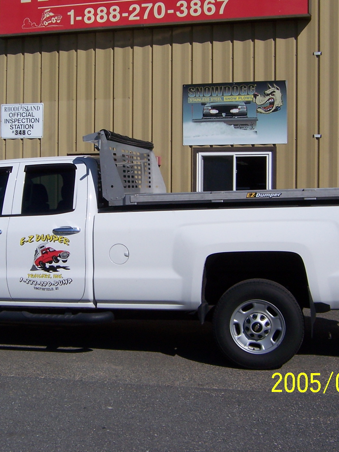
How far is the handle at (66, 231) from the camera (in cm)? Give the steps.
Edges: (52, 231), (80, 229)
True size ≈ 25.8 cm
Size in the image = sqrt((80 - 52)^2 + (231 - 229)^2) = 28 px
Focal length ≈ 630 px
Distance = focal length * true size / size in the image = 630 * 25.8 / 28 = 580.5 cm
